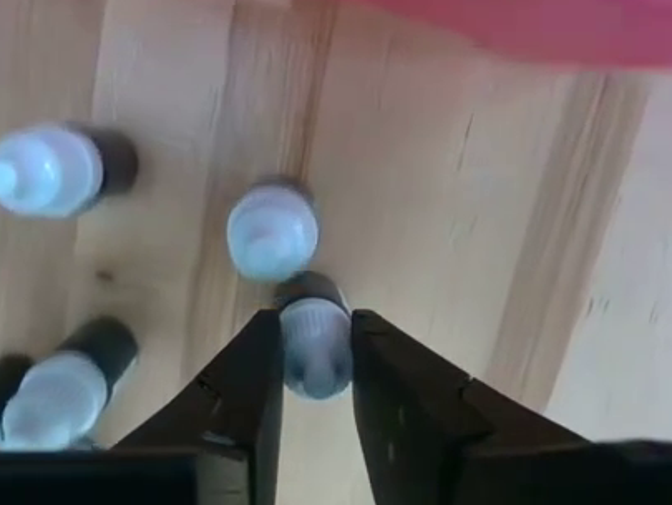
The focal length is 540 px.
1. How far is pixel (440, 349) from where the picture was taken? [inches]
Relative to the camera, pixel (440, 349) sits at a depth of 5.8 inches.
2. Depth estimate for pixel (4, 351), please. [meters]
From where the picture was taken, pixel (4, 351) is about 0.139 meters away.
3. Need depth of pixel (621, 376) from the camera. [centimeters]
The distance from the camera to pixel (621, 376) is 15.0 centimeters.
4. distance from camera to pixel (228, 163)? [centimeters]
Looking through the camera, pixel (228, 163) is about 13.3 centimeters away.
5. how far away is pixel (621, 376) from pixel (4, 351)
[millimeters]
As the crow flies, pixel (4, 351) to pixel (621, 376) is 166 millimeters.
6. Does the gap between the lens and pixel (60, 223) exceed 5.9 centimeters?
yes
